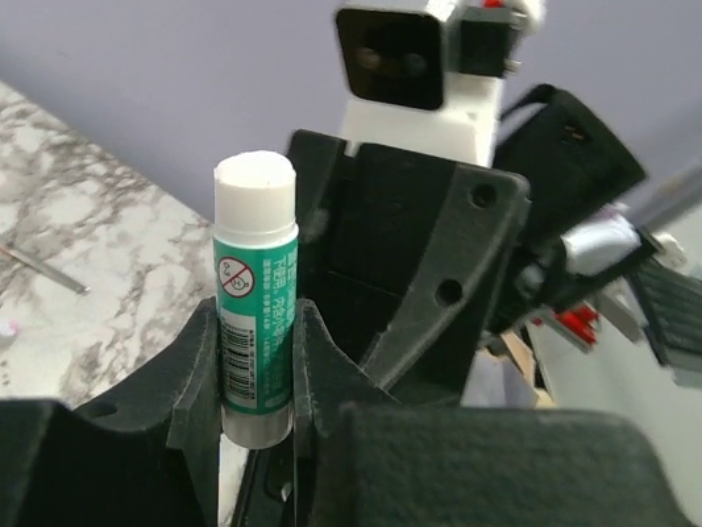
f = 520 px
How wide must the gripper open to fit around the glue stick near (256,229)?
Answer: 1.8 cm
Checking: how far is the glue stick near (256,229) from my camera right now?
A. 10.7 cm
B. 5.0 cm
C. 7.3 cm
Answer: A
